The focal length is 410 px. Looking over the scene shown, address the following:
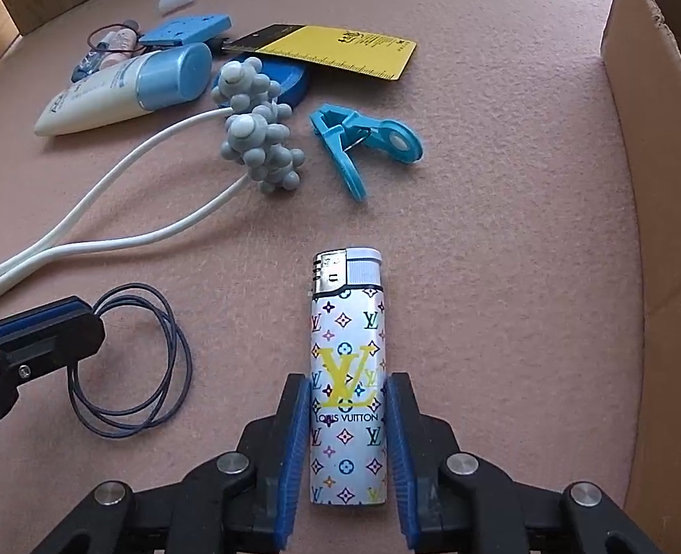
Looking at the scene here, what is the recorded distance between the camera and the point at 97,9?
0.316m

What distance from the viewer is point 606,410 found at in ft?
0.360

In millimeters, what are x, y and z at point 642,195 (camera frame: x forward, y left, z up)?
(123, -115, 31)

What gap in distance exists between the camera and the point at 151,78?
0.584ft

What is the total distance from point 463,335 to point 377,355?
3.3cm

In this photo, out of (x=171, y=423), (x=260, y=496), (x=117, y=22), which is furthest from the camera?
(x=117, y=22)

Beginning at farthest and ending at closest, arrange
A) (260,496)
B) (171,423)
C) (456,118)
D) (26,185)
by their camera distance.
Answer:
(26,185)
(456,118)
(171,423)
(260,496)

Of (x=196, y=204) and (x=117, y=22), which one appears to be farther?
(x=117, y=22)

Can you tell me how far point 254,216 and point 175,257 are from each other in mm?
39

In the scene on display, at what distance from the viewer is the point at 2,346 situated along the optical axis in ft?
0.325

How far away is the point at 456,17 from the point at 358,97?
84 millimetres

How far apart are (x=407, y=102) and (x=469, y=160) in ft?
0.136

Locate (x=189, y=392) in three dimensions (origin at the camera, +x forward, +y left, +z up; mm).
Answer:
(141, 57, -43)

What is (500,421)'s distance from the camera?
0.117 m

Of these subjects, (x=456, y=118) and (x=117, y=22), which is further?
(x=117, y=22)

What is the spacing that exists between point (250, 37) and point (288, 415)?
0.200 metres

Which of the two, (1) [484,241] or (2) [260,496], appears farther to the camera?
(1) [484,241]

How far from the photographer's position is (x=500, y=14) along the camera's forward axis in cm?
18.3

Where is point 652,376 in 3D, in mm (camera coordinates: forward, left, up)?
(100, -100, -32)

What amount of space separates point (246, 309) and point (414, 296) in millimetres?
61

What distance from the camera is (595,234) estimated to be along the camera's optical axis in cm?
13.2

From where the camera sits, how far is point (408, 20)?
0.192 meters

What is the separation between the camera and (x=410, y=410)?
9.7 cm
